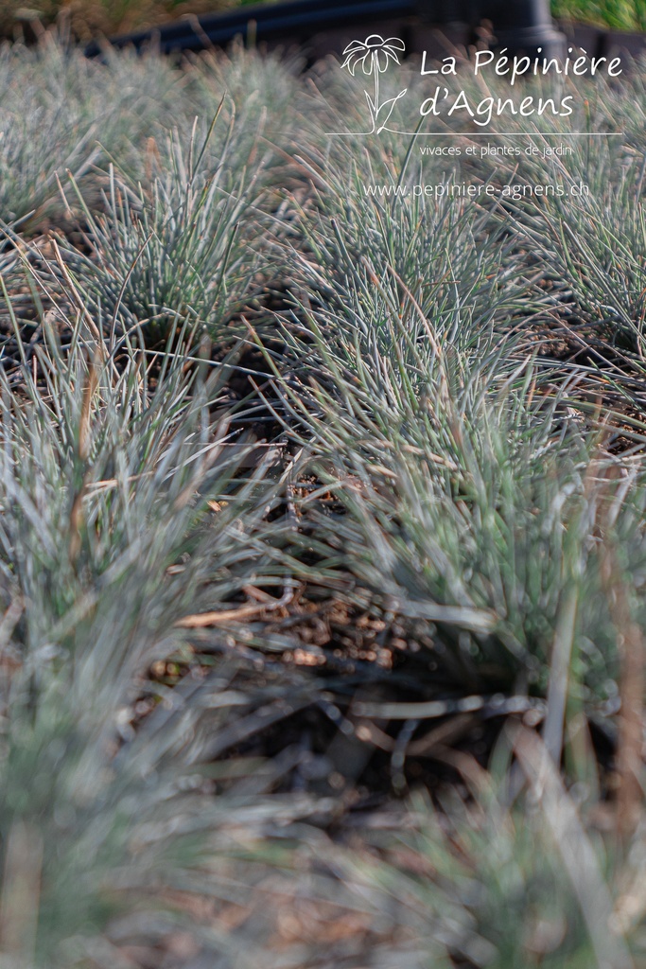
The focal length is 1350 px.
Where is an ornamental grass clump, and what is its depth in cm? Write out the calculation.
Position in the image: (170, 246)
Edges: (98, 318), (244, 170)
Span in pixels = sqrt((244 - 98)^2 + (318 - 170)^2) = 208 px
Physical span ≈ 15.0 cm
Distance from the camera = focal length * physical span / span in pixels = 1350 * 15.0 / 208 = 97.4 cm
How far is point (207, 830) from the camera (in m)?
0.680
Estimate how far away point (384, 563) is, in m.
0.745
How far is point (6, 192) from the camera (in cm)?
105.5
